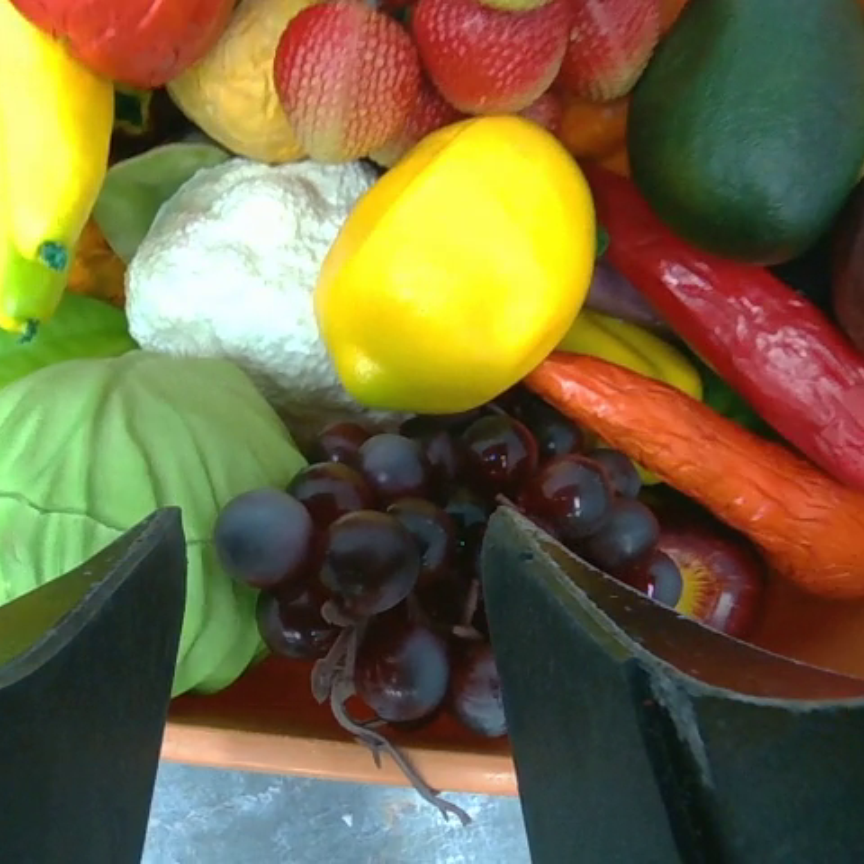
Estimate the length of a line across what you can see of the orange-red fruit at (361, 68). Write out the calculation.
Physical span ~ 3.5 cm
Endpoints: (283, 108), (413, 43)
Apparent span = sqrt((413 - 283)**2 + (108 - 43)**2) = 145 px
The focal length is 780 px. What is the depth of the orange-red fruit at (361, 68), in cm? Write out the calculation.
Distance from the camera = focal length * physical span / apparent span = 780 * 3.5 / 145 = 18.8 cm
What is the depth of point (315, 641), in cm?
16.5
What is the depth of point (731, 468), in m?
0.22
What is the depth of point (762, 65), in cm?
18.3
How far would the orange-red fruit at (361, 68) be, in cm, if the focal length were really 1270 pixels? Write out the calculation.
Distance from the camera = focal length * physical span / apparent span = 1270 * 3.5 / 145 = 30.7 cm
